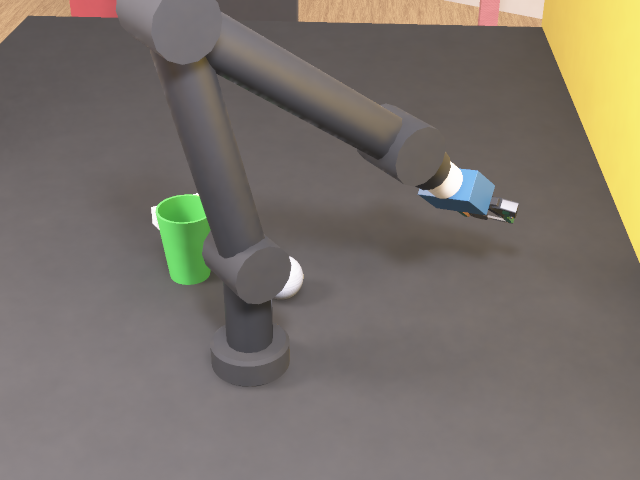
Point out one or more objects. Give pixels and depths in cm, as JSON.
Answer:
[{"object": "cup", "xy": [184, 237], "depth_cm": 117.4}]

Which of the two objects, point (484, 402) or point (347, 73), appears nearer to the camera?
point (484, 402)

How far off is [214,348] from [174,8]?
40.2 centimetres

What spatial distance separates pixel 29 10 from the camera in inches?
164.93

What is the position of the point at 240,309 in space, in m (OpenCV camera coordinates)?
(-0.084, 0.073, 1.017)

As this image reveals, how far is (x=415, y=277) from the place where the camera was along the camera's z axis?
4.057 feet

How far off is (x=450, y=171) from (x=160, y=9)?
417mm

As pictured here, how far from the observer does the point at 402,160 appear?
0.996m

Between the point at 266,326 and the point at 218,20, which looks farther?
the point at 266,326

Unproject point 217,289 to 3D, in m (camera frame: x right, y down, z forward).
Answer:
(-0.129, 0.062, 1.212)

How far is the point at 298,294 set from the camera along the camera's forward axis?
1.203 metres

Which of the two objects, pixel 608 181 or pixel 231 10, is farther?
pixel 231 10

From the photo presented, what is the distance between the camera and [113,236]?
1321 mm

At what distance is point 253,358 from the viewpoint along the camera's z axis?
3.405 feet

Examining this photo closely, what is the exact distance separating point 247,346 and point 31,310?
0.997 ft

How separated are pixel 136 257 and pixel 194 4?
53.5 centimetres

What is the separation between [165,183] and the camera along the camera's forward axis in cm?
145.4

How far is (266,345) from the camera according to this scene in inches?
41.38
